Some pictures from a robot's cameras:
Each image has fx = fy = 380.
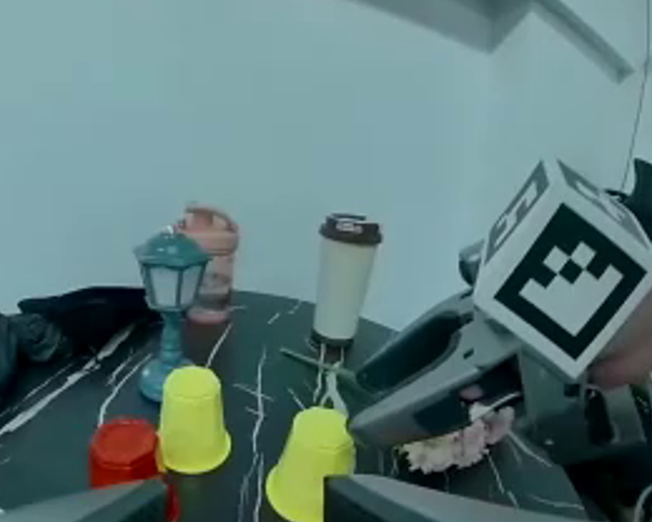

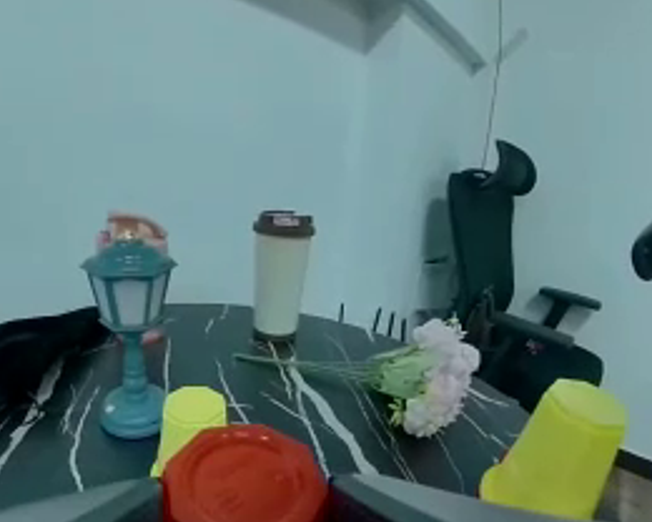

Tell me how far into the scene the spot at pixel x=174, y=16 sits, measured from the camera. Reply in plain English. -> Approximately 23.1 inches.
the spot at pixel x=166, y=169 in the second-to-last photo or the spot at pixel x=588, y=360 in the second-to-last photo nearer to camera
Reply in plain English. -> The spot at pixel x=588, y=360 in the second-to-last photo is closer.
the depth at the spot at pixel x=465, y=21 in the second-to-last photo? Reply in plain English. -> That's 35.5 inches.
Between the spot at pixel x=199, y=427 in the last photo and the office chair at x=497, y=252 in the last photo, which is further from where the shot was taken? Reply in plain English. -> The office chair at x=497, y=252 in the last photo is deeper.
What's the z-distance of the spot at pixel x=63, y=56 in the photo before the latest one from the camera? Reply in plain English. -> Roughly 19.0 inches from the viewpoint.
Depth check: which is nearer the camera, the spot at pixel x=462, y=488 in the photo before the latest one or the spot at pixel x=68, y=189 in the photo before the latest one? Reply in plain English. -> The spot at pixel x=462, y=488 in the photo before the latest one sits closer.
